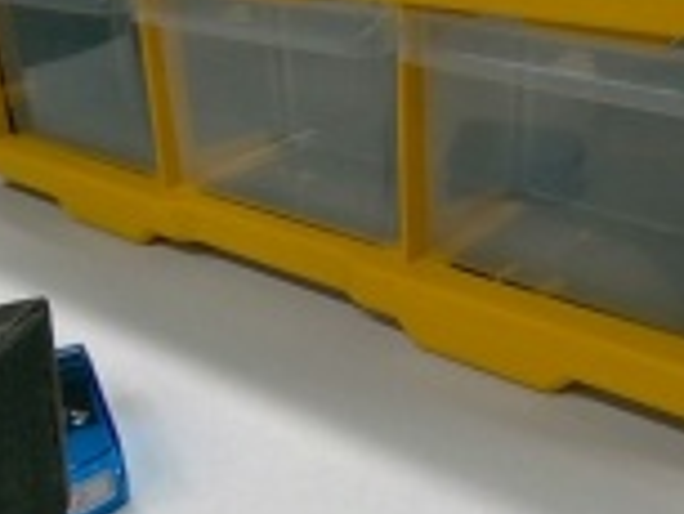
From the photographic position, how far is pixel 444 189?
30.4cm

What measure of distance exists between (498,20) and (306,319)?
12.5cm

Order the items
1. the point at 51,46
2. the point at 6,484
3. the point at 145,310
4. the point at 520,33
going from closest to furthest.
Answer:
the point at 6,484 → the point at 520,33 → the point at 145,310 → the point at 51,46

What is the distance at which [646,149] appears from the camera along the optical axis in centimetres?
25.6

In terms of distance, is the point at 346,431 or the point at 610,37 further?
the point at 346,431

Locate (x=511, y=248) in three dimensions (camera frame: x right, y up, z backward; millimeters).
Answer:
(53, 3, -296)

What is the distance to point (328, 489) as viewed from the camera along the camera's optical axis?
0.25m

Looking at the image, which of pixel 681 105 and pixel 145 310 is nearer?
pixel 681 105

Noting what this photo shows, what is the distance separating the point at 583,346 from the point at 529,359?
0.02m

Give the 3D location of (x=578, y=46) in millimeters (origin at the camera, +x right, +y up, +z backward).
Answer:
(61, 53, -245)

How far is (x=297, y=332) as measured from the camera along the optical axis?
32.7cm

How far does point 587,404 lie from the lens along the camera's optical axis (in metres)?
0.28

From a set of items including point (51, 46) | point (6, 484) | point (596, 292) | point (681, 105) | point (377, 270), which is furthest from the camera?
point (51, 46)

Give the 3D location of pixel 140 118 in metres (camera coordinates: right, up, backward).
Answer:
(-0.080, 0.055, -0.395)

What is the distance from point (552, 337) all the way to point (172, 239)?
172 millimetres

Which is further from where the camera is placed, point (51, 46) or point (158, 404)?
point (51, 46)

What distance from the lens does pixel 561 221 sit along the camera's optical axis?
0.28 m

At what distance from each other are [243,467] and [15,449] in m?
0.18

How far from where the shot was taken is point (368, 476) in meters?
0.26

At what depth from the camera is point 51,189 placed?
0.43 metres

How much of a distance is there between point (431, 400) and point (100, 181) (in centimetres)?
18.9

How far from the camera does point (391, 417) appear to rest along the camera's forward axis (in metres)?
0.28

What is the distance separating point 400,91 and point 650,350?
0.345 ft
